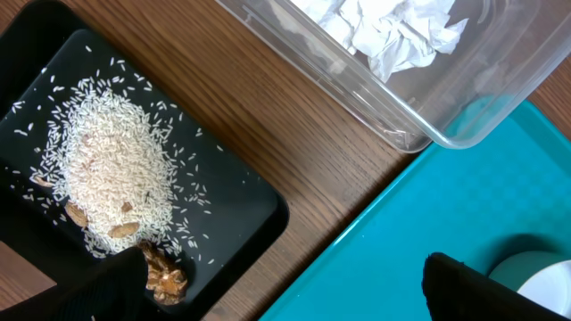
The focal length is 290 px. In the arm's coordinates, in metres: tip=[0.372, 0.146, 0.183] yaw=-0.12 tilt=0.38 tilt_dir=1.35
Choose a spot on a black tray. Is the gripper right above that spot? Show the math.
Black tray: at (46, 38)
Where the gripper would land: (277, 180)
Gap right in the picture ≈ -0.203 m
Gap up in the picture ≈ 0.126 m
Picture right, in the arm's axes = (cos(yaw), sin(yaw)) = (cos(-0.12), sin(-0.12)) = (0.993, -0.120)
Picture up, in the arm's axes = (-sin(yaw), cos(yaw)) = (0.120, 0.993)
Move = gap right × picture right + gap up × picture up = -0.203 × (0.993, -0.120) + 0.126 × (0.120, 0.993) = (-0.186, 0.149) m
New position = tip + move = (0.372, 0.146) + (-0.186, 0.149) = (0.186, 0.295) m
Length of the move = √((-0.186)² + 0.149²) = 0.238 m
Lined up (within 0.02 m)? 0.238 ≥ 0.02, so no
